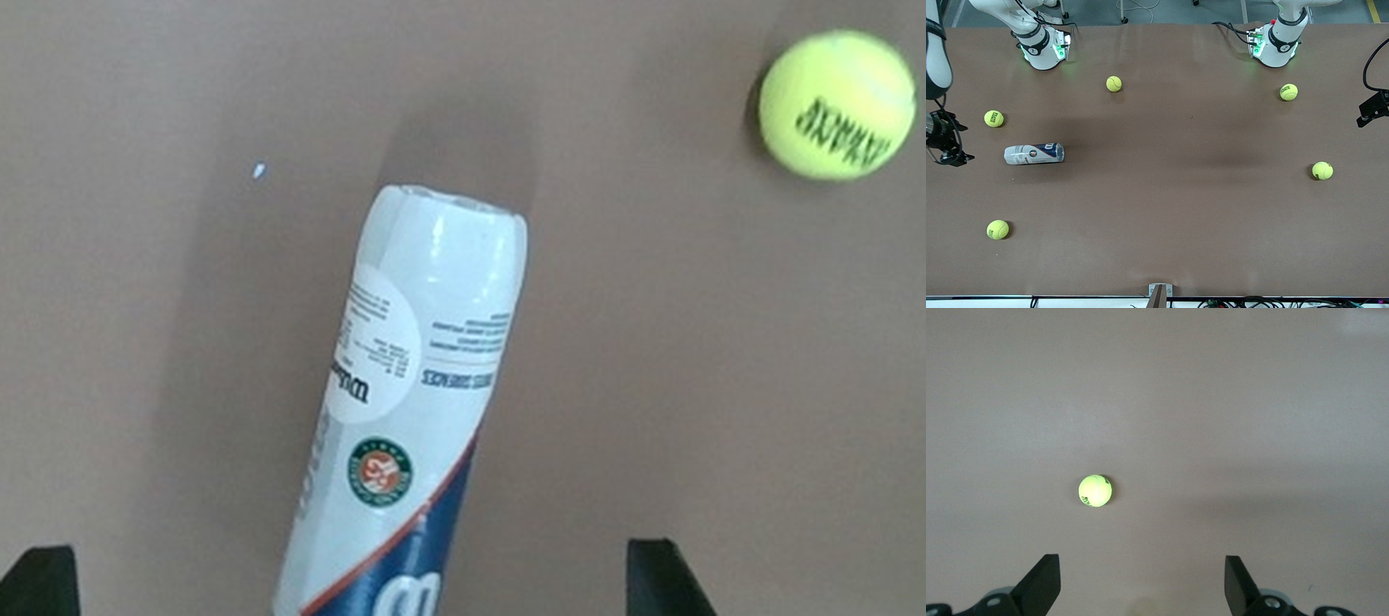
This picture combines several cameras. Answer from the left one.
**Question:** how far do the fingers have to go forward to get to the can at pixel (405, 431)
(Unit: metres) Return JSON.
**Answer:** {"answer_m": 0.227}

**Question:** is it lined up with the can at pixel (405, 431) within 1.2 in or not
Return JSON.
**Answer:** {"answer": false}

